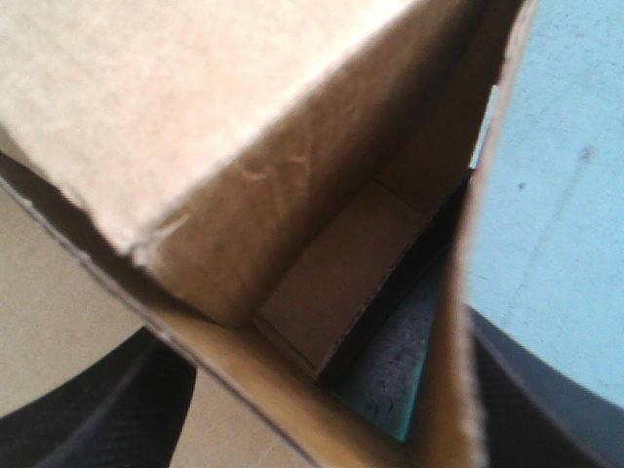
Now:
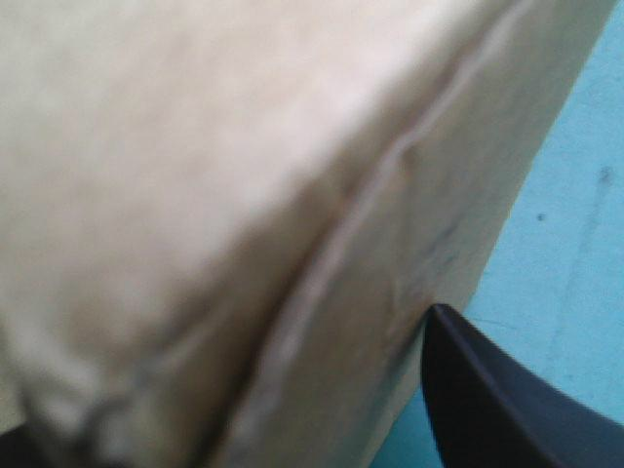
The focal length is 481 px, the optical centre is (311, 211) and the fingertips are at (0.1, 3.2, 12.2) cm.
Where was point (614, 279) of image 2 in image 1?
[578, 246]
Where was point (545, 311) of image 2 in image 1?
[513, 267]
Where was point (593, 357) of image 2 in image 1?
[549, 309]
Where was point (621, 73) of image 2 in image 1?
[618, 58]
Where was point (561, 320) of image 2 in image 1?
[526, 275]
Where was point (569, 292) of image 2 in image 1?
[537, 252]
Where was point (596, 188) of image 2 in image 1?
[576, 164]
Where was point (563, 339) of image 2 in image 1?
[525, 292]
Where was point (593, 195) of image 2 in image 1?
[572, 170]
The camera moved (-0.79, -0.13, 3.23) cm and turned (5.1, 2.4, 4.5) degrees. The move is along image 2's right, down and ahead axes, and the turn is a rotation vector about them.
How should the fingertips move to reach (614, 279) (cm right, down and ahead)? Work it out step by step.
In image 1: (578, 246)
Lens distortion: small
Without the rotation = (578, 246) rotated by (-5.1, -2.4, -4.5) degrees = (558, 268)
Disparity in x = 558 − 614 = -56 px
Pixels from centre = 558 − 311 = 247 px
Depth = (focal length × move right − pixels from centre × move ahead) ÷ disparity = (481 × (-0.79) − 247 × 3.23) ÷ (-56) = (-379.99 − 797.81) ÷ (-56) = -1177.8 ÷ (-56) = 21.0 cm
Right of the camera = (x − centre x) × depth ÷ focal length = (614 − 311) × 21.0 ÷ 481 = 13.2 cm
Down from the camera = (y − centre y) × depth ÷ focal length = (279 − 211) × 21.0 ÷ 481 = 3.0 cm
From the fingertips = (right, down, depth) − fingertips = (13.2, 3.0, 21.0) − (0.1, 3.2, 12.2) = (13.1, -0.2, 8.8) cm
Between the fingers? no
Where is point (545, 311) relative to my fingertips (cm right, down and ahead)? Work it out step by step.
In image 1: (513, 267)
Lens distortion: small
Without the rotation = (513, 267) rotated by (-5.1, -2.4, -4.5) degrees = (498, 294)
Disparity in x = 498 − 545 = -47 px
Pixels from centre = 498 − 311 = 187 px
Depth = (focal length × move right − pixels from centre × move ahead) ÷ disparity = (481 × (-0.79) − 187 × 3.23) ÷ (-47) = (-379.99 − 604.01) ÷ (-47) = -984 ÷ (-47) = 20.9 cm
Right of the camera = (x − centre x) × depth ÷ focal length = (545 − 311) × 20.9 ÷ 481 = 10.2 cm
Down from the camera = (y − centre y) × depth ÷ focal length = (311 − 211) × 20.9 ÷ 481 = 4.3 cm
From the fingertips = (right, down, depth) − fingertips = (10.2, 4.3, 20.9) − (0.1, 3.2, 12.2) = (10.1, 1.1, 8.7) cm
Between the fingers? no
